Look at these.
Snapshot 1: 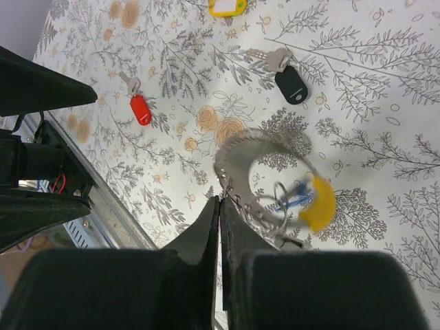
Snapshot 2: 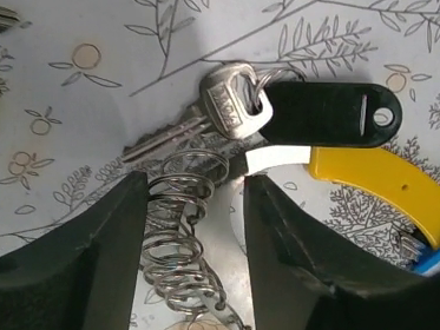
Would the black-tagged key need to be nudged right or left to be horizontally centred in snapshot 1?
Left.
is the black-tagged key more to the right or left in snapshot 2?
Right.
